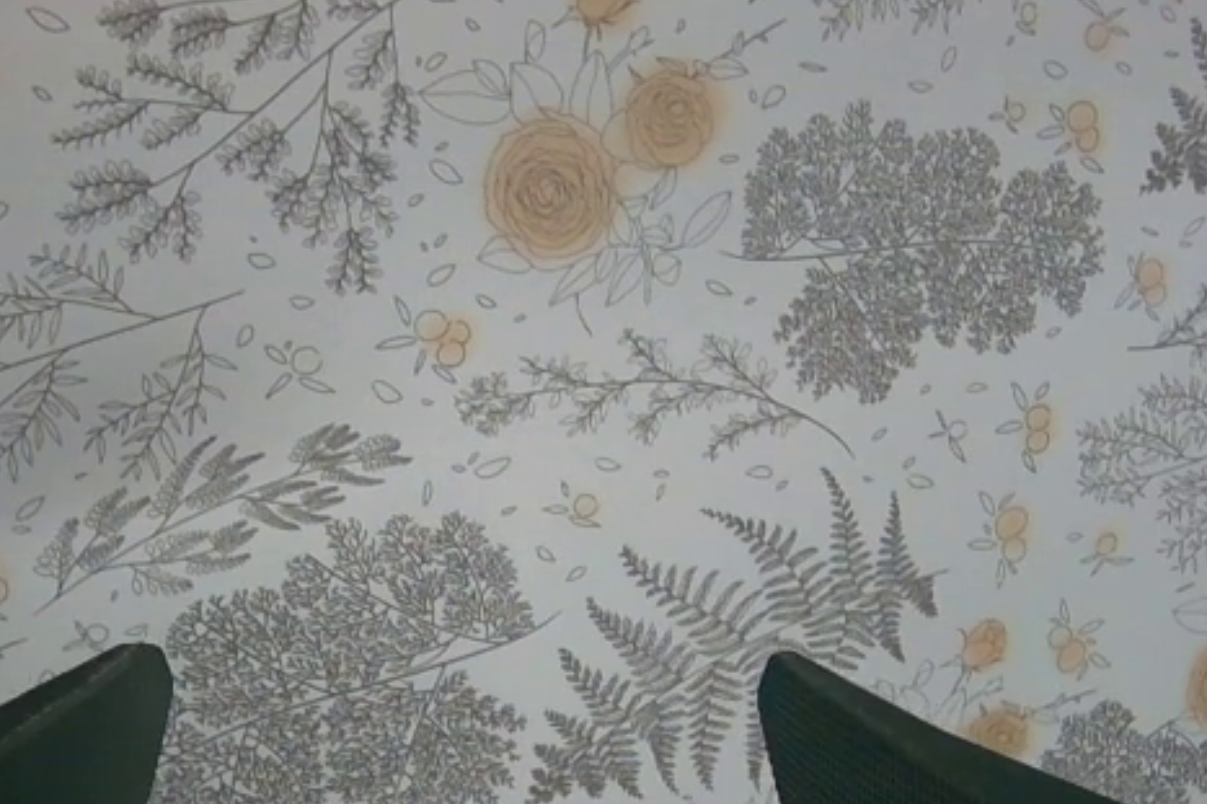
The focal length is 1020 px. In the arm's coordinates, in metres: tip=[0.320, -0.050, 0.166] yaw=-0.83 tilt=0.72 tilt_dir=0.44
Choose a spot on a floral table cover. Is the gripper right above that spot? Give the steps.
Floral table cover: at (487, 383)
Where the gripper would land: (333, 508)
Error right in the picture: about 0.044 m
Error up in the picture: about 0.035 m
Picture right, in the arm's axes = (cos(yaw), sin(yaw)) = (cos(-0.83), sin(-0.83)) = (0.675, -0.738)
Picture up, in the arm's axes = (-sin(yaw), cos(yaw)) = (0.738, 0.675)
Move = error right * picture right + error up * picture up = 0.044 * (0.675, -0.738) + 0.035 * (0.738, 0.675) = (0.056, -0.009) m
Goal = tip + move = (0.320, -0.050) + (0.056, -0.009) = (0.376, -0.059) m
Distance to move = sqrt(0.056^2 + (-0.009)^2) = 0.057 m
Lined up (within 0.02 m)? 0.057 >= 0.02, so no
